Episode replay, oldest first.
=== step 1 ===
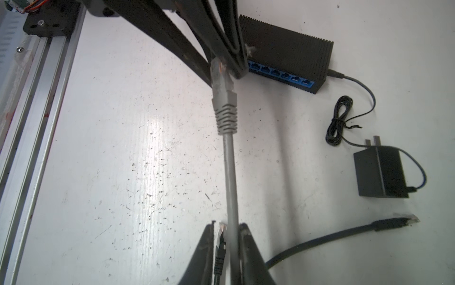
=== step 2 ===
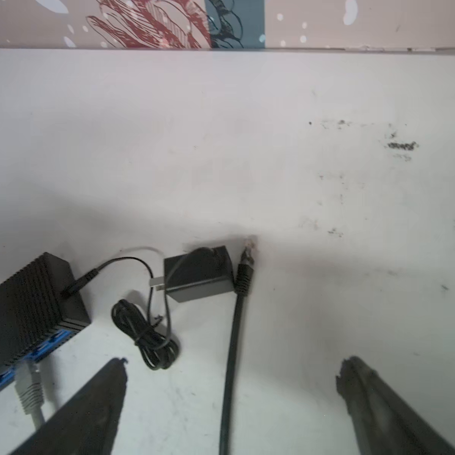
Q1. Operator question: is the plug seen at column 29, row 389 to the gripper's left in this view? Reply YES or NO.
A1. YES.

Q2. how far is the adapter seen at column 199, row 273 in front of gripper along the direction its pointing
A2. 8.9 centimeters.

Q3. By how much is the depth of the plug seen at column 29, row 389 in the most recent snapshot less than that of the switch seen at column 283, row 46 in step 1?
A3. 3.8 centimeters.

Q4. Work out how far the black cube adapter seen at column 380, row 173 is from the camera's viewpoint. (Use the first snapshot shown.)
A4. 16.5 centimeters.

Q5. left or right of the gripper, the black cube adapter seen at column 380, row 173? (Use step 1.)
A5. Right.

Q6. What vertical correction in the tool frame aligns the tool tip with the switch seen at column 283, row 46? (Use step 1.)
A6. 9.5 centimeters up.

